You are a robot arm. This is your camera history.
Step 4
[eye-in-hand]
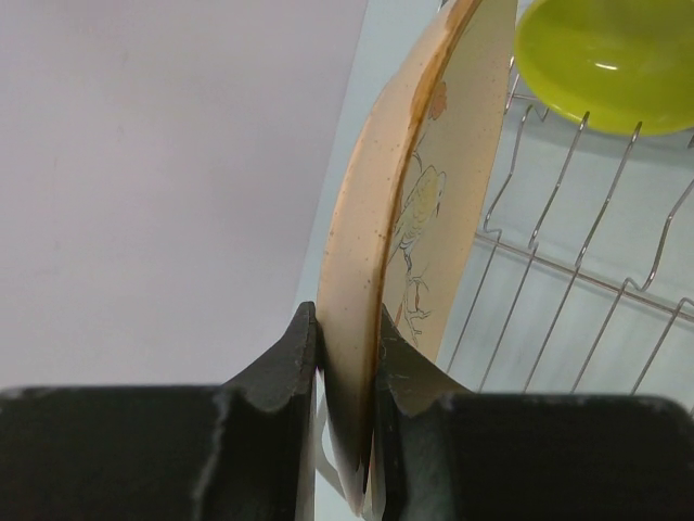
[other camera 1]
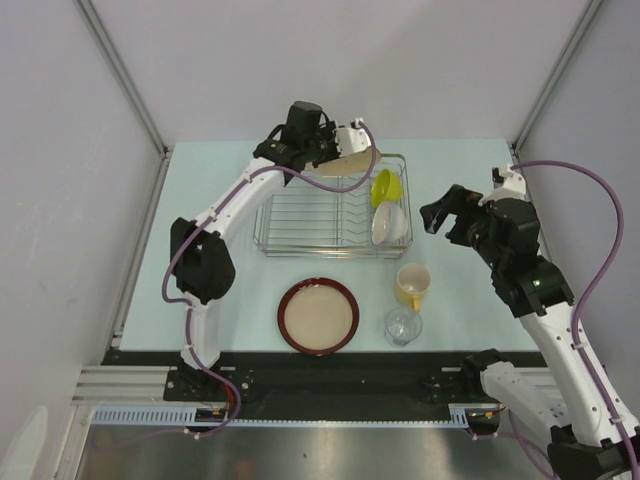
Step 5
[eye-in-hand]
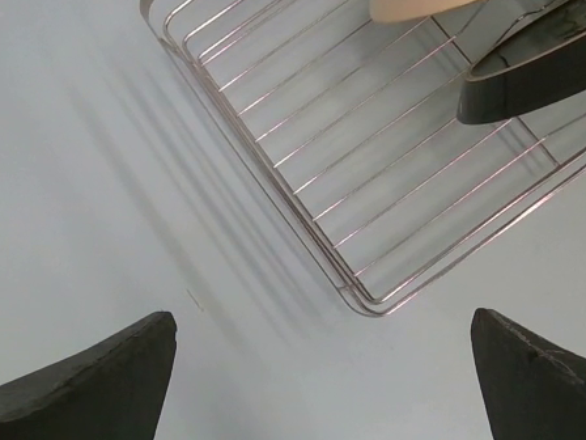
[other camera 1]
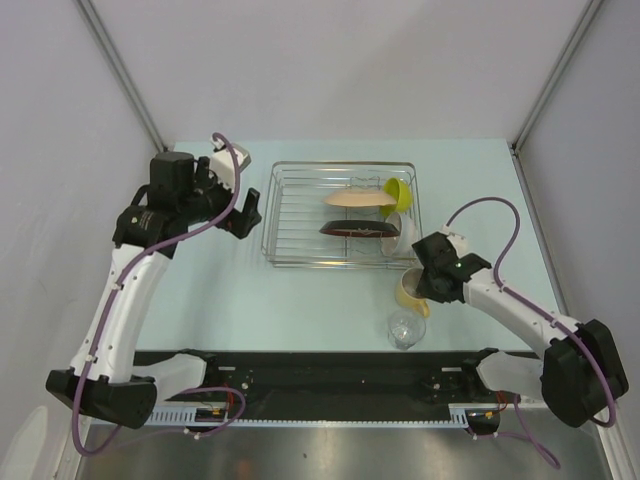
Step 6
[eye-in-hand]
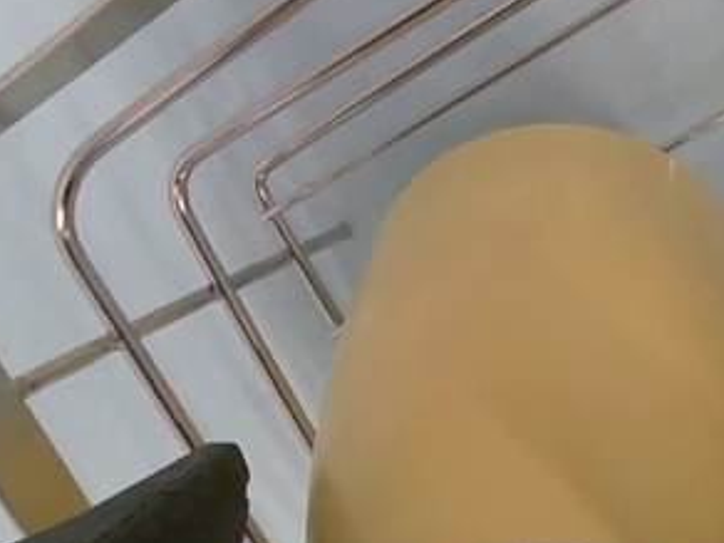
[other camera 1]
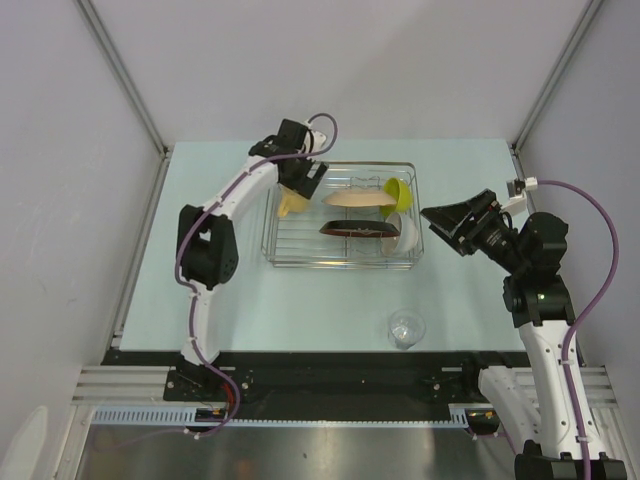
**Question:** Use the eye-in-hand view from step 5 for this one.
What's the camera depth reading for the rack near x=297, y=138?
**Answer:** 479 mm

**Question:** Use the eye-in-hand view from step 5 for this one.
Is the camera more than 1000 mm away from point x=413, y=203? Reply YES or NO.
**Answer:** NO

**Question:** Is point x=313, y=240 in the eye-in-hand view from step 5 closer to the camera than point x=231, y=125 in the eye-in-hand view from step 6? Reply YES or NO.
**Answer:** NO

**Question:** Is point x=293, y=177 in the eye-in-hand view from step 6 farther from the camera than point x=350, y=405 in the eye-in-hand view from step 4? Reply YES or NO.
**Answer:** YES

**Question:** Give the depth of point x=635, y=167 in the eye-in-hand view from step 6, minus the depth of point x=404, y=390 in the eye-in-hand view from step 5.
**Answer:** -261 mm

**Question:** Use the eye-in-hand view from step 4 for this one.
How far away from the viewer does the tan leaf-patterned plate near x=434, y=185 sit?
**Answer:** 203 mm

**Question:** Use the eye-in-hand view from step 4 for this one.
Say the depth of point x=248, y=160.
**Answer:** 410 mm

